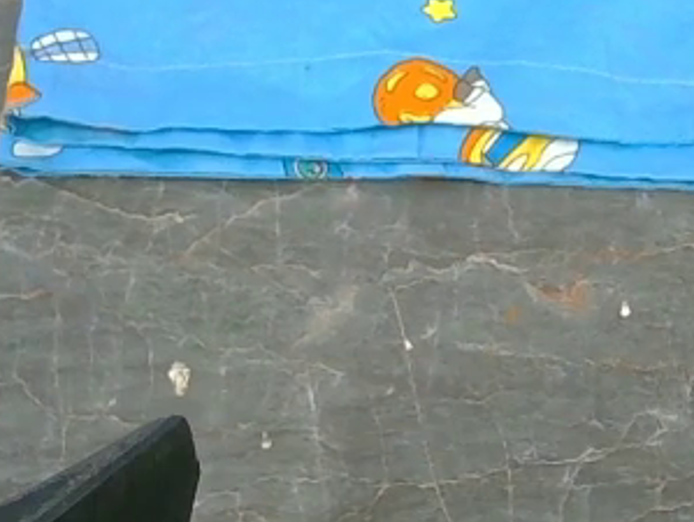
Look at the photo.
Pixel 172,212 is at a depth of 31.2 centimetres.
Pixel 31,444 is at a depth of 27.7 centimetres.
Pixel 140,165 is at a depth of 31.7 centimetres.
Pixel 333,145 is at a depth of 31.5 centimetres.
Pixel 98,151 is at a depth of 32.0 centimetres.
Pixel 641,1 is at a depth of 34.0 centimetres.
